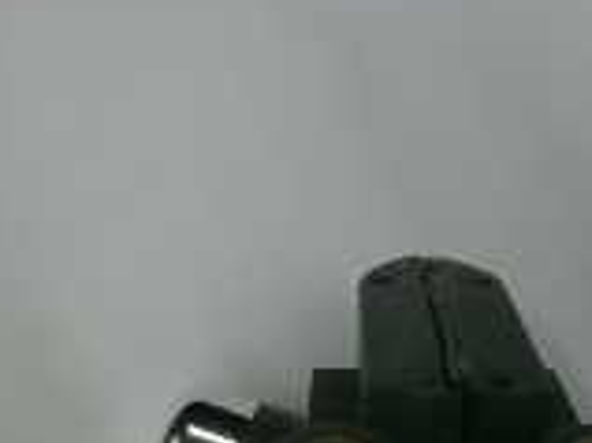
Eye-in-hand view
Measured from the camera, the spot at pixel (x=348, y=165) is 13.1 cm away.
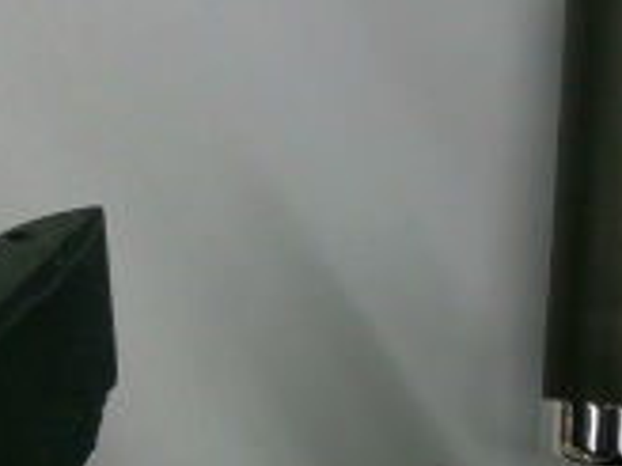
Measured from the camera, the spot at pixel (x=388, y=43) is 15.6 cm away.
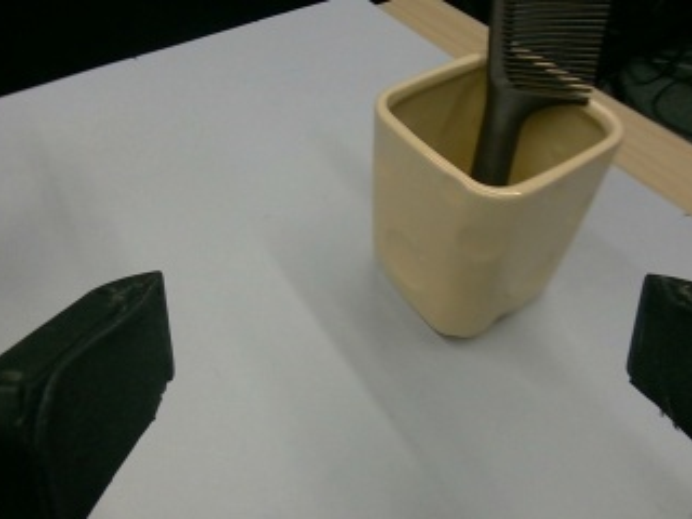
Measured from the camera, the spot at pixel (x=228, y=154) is 35.1 cm away.
